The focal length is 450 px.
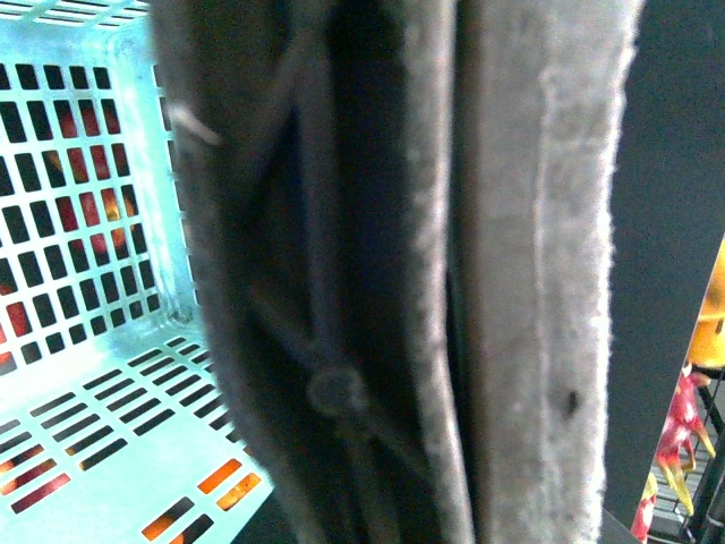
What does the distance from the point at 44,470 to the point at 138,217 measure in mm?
167

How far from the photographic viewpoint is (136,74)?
28.5 cm

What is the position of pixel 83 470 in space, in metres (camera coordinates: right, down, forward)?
(-0.146, 0.100, 0.233)

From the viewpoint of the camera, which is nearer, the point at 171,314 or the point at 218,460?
the point at 218,460

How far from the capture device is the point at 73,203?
0.924ft

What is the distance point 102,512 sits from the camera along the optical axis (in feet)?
0.697

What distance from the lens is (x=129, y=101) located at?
29.0cm

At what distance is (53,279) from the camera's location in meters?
0.283

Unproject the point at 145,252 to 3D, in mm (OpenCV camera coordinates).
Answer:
(-158, -19, 329)

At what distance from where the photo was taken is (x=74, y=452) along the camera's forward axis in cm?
24.4

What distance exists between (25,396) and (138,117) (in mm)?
192

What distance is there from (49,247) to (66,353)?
0.072m

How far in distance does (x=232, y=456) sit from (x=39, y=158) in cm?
20.6

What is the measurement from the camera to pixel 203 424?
260 mm

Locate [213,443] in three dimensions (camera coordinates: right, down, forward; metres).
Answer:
(-0.082, 0.091, 0.247)

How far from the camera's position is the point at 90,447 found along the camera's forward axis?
0.247 m

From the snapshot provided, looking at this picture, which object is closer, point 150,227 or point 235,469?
point 235,469

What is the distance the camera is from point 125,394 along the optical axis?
0.283 m
